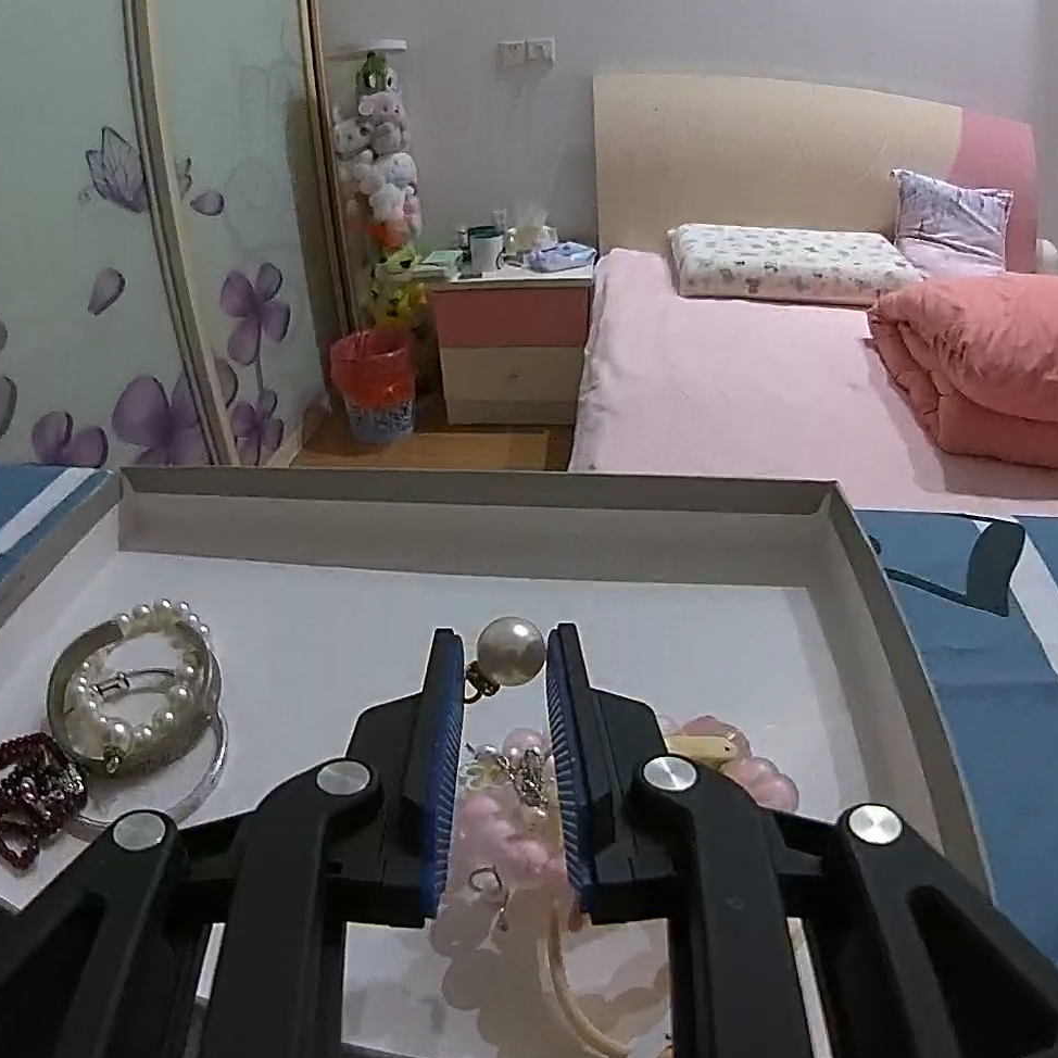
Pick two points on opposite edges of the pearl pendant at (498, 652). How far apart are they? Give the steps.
True size ≈ 1.3 cm
Edge pixels: (488, 623), (511, 686)
Apparent size = √((511 − 488)² + (686 − 623)²) = 67 px
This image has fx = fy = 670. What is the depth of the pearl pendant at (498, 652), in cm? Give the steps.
Distance = focal length × true size ÷ apparent size = 670 × 1.3 ÷ 67 = 13.0 cm
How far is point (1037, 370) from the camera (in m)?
0.749
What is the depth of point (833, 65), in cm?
155.8
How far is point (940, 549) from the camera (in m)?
0.252
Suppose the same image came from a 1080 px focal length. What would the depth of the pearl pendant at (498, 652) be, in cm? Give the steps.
Distance = focal length × true size ÷ apparent size = 1080 × 1.3 ÷ 67 = 21.0 cm
